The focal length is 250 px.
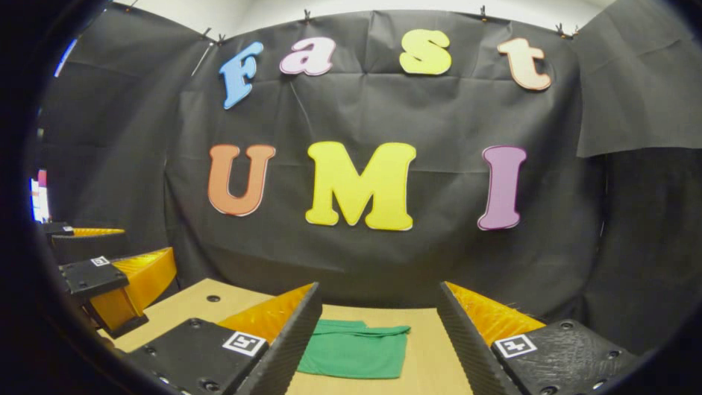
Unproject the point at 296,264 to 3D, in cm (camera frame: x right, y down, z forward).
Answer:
(-19.5, 26.7, 79.3)

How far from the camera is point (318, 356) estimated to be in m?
0.48

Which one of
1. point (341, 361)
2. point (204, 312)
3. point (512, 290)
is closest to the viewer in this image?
point (341, 361)

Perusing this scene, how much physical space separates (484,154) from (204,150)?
43.72 inches

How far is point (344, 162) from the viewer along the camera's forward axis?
0.79 meters

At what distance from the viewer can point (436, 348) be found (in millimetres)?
518

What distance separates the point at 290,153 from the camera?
0.82 m

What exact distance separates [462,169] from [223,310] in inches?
38.23

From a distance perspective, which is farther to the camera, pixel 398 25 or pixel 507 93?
pixel 398 25

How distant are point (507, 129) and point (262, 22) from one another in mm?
1489

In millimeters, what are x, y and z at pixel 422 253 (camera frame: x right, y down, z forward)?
(229, 209, 738)

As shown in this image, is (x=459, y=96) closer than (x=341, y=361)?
No

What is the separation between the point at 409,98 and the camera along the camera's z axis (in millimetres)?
783

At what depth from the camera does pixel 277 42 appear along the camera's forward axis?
88.3 centimetres

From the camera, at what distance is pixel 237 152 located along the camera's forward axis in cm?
84.7

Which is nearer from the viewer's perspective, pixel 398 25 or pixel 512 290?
pixel 512 290

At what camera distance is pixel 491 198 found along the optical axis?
694mm

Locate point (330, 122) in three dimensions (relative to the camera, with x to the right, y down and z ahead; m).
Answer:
(-0.079, -0.297, 0.804)

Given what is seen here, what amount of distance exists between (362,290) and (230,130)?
2.830ft

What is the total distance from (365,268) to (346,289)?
0.390ft

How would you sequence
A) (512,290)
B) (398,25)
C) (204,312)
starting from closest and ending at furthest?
(204,312) → (512,290) → (398,25)

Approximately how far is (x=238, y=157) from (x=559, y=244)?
4.225ft

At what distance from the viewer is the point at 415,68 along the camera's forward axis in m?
0.80
